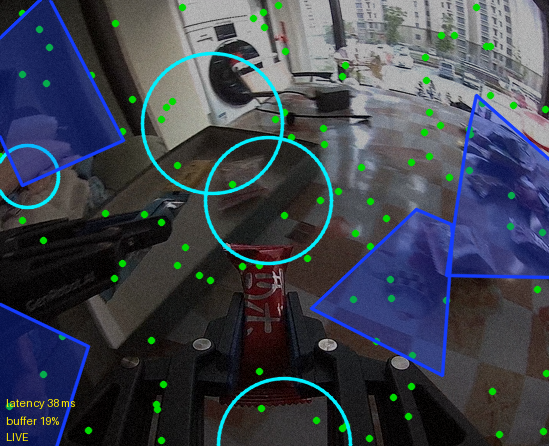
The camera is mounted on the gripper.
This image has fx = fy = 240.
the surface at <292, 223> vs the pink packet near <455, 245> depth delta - 7.3 centimeters
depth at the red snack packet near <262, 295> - 10.4 centimeters
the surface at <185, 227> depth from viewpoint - 24.6 centimeters
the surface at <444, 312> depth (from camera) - 14.0 centimeters
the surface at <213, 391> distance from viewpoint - 6.0 centimeters
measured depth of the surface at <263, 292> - 10.5 centimeters
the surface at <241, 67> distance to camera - 100.8 centimeters
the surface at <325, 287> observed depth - 17.8 centimeters
